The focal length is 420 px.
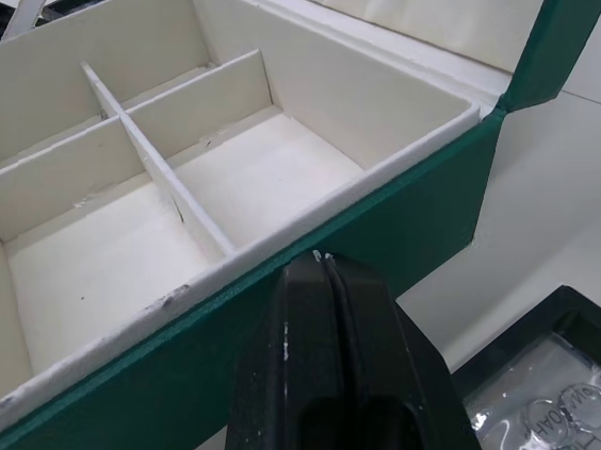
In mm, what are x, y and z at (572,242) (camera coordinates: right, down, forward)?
(104, 7, 160)

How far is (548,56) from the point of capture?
0.11m

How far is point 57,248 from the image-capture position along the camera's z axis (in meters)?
0.21

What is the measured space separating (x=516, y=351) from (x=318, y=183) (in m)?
0.11

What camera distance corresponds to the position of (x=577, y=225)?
0.17 metres

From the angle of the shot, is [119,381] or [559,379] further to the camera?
[559,379]

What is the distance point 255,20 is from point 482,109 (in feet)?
0.42

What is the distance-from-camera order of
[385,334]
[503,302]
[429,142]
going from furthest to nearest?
1. [503,302]
2. [429,142]
3. [385,334]

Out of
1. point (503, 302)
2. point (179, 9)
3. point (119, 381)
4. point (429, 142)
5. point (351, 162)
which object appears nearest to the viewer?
point (119, 381)

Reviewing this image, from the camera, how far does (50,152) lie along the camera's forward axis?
201 mm

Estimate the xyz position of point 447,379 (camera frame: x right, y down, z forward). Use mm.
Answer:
(22, 24, 64)

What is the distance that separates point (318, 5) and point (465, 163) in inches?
4.17

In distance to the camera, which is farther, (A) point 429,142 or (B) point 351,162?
(B) point 351,162

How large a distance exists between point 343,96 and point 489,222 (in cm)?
8.5

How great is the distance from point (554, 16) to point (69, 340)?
0.664ft

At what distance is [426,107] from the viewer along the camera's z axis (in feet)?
0.49

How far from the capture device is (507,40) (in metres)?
0.12

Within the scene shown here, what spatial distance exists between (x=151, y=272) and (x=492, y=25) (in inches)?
6.35

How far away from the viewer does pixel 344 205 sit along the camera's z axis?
0.10 metres

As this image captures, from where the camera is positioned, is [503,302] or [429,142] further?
[503,302]

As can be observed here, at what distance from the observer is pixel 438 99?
0.470 feet

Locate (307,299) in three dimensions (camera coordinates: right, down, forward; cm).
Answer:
(0.1, 1.2, 6.9)

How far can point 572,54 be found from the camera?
0.399 feet
